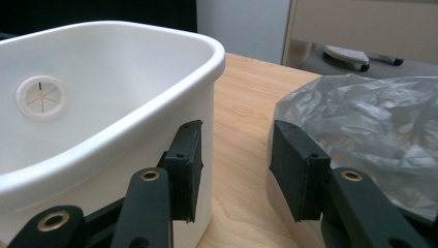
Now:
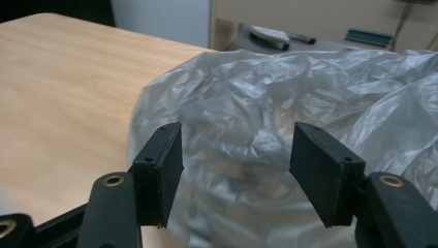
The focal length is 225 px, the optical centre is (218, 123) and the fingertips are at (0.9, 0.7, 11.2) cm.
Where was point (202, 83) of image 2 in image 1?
[320, 103]
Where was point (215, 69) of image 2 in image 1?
[330, 91]
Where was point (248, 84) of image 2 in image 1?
[373, 106]
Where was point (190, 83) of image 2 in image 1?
[312, 102]
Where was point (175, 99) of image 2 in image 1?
[299, 115]
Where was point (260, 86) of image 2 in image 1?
[383, 109]
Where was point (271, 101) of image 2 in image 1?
[392, 124]
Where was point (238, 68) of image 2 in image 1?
[353, 92]
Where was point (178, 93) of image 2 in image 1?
[302, 110]
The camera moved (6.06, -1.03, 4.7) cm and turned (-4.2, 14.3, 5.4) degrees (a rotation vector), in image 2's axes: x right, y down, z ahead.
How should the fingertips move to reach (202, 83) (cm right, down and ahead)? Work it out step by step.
Same point in image 1: (320, 103)
Lens distortion: small
Corrected for the turn = (320, 103) rotated by (4.2, -14.3, -5.4) degrees = (256, 82)
Parallax in x = 256 − 202 = 54 px
Pixels from centre = 256 − 218 = 38 px
Depth = (focal length × move right − pixels from centre × move ahead) / parallax = (225 × 6.06 − 38 × 4.7) / 54 = (1363.5 − 178.6) / 54 = 1184.9 / 54 = 21.9 cm
Right of the camera = (x − centre x) × depth / focal length = (202 − 218) × 21.9 / 225 = -1.6 cm
Down from the camera = (y − centre y) × depth / focal length = (83 − 123) × 21.9 / 225 = -3.9 cm
Offset = (right, down, depth) − fingertips = (-1.6, -3.9, 21.9) − (0.9, 0.7, 11.2) = (-2.5, -4.6, 10.7) cm
Between the fingers? no
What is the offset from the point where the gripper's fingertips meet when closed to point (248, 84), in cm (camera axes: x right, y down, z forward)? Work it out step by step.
Same point in image 1: (373, 106)
Lens distortion: small
Corrected for the turn = (373, 106) rotated by (4.2, -14.3, -5.4) degrees = (299, 82)
Parallax in x = 299 − 248 = 51 px
Pixels from centre = 299 − 218 = 81 px
Depth = (focal length × move right − pixels from centre × move ahead) / parallax = (225 × 6.06 − 81 × 4.7) / 51 = (1363.5 − 380.7) / 51 = 982.8 / 51 = 19.3 cm
Right of the camera = (x − centre x) × depth / focal length = (248 − 218) × 19.3 / 225 = 2.6 cm
Down from the camera = (y − centre y) × depth / focal length = (84 − 123) × 19.3 / 225 = -3.3 cm
Offset = (right, down, depth) − fingertips = (2.6, -3.3, 19.3) − (0.9, 0.7, 11.2) = (1.7, -4.0, 8.1) cm
Between the fingers? no
